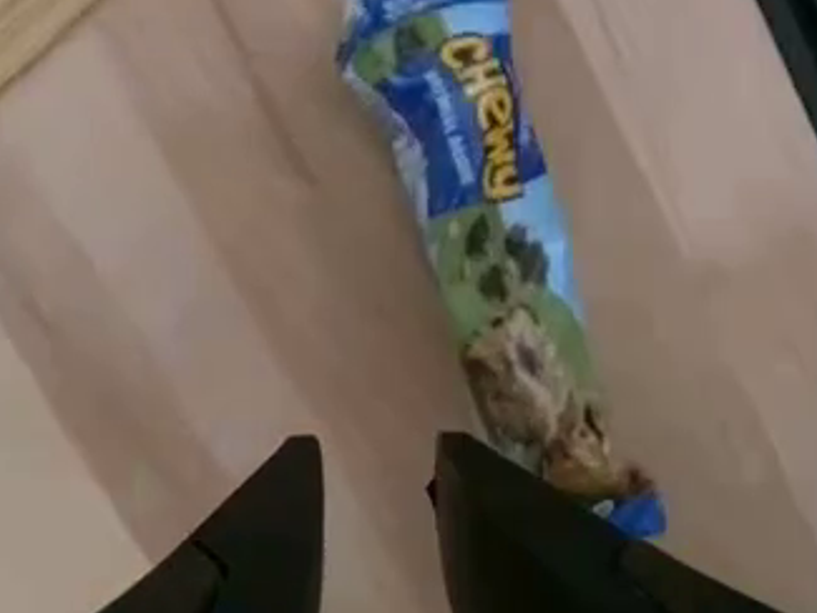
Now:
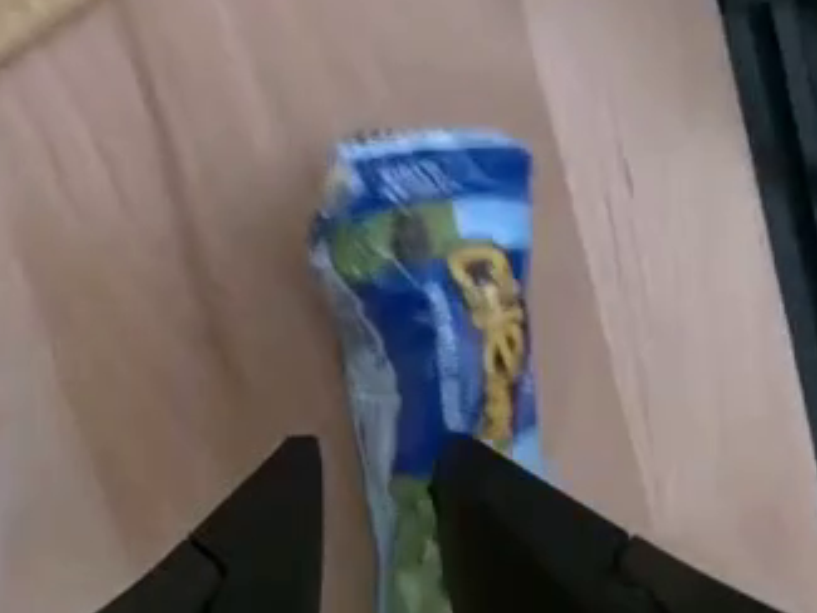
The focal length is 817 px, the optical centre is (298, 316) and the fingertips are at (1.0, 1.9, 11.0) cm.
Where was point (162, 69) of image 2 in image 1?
out of view
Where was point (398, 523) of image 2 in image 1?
[440, 250]
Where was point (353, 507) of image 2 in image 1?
[412, 252]
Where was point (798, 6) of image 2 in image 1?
out of view
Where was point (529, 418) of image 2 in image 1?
[535, 164]
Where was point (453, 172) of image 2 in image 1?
out of view
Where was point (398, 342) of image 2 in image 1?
[417, 120]
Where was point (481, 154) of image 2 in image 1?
out of view
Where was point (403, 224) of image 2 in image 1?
[402, 34]
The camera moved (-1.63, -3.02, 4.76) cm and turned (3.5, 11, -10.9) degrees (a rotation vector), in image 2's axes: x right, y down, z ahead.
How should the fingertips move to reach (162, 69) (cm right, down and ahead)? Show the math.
Match in image 1: out of view, so can't triangulate
Estimated depth ≈ 12.3 cm
Right of the camera = (x - centre x) × depth / focal length = (162 - 298) × 12.3 / 817 = -2.0 cm
Down from the camera = (y - centre y) × depth / focal length = (69 - 316) × 12.3 / 817 = -3.7 cm
From the fingertips = (right, down, depth) - fingertips = (-2.0, -3.7, 12.3) - (1.0, 1.9, 11.0) = (-3.0, -5.6, 1.3) cm
Would closing now pinch that exact spot? no
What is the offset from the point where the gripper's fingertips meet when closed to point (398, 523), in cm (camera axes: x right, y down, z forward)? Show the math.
Match in image 1: (440, 250)
Lens distortion: small
Corrected for the turn = (440, 250) rotated by (-3.5, -11, 10.9) degrees = (287, 313)
Parallax in y = 313 - 523 = -210 px
Pixels from centre = 313 - 316 = -3 px
Depth = (focal length × move down - pixels from centre × move ahead) / parallax = (817 × (-3.02) - (-3) × 4.76) / (-210) = (-2467.34 - (-14.28)) / (-210) = -2453.06 / (-210) = 11.7 cm
Right of the camera = (x - centre x) × depth / focal length = (398 - 298) × 11.7 / 817 = 1.4 cm
Down from the camera = (y - centre y) × depth / focal length = (523 - 316) × 11.7 / 817 = 3.0 cm
From the fingertips = (right, down, depth) - fingertips = (1.4, 3.0, 11.7) - (1.0, 1.9, 11.0) = (0.4, 1.1, 0.7) cm
Would closing now pinch that exact spot? maybe
